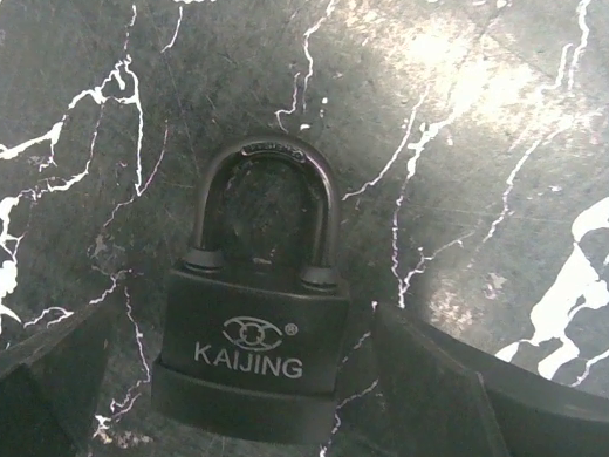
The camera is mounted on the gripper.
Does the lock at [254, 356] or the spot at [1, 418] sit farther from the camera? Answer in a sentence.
That would be the lock at [254, 356].
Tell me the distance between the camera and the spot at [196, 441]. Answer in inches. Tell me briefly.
About 7.2 in from the camera.
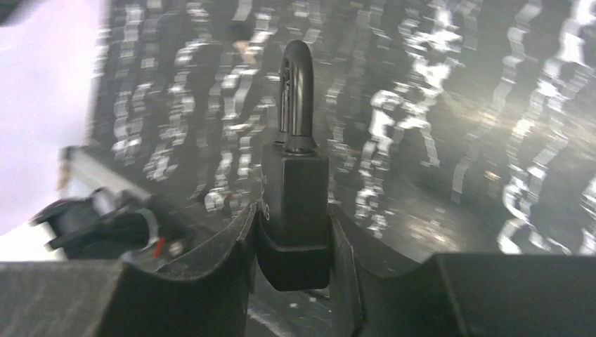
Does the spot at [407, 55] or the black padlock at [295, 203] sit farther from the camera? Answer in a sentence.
That would be the spot at [407, 55].
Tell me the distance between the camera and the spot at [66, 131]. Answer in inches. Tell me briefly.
About 25.0 in from the camera.
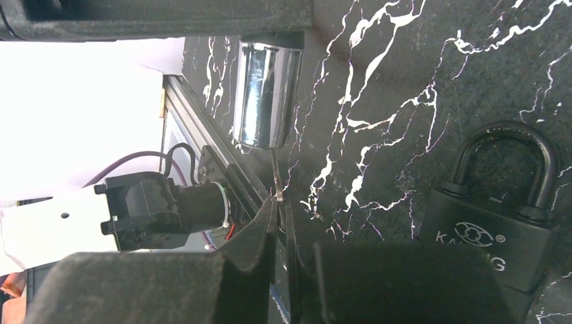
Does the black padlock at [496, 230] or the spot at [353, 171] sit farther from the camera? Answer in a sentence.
That would be the spot at [353, 171].
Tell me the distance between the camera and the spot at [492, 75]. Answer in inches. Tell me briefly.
About 5.8 in from the camera.
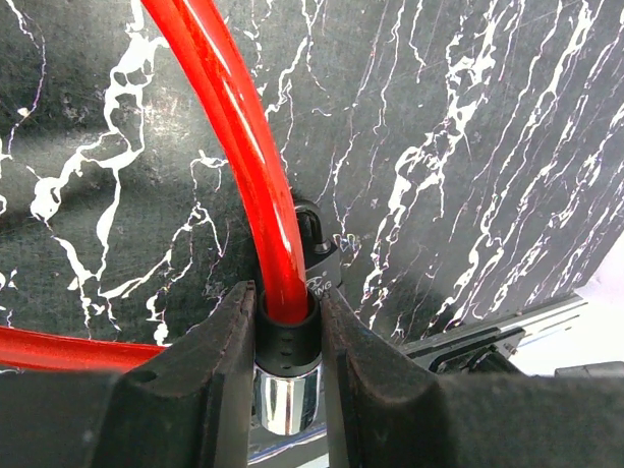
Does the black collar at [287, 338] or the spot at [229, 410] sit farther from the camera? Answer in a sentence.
That would be the black collar at [287, 338].
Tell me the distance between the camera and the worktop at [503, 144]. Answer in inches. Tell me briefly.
About 14.1 in from the camera.
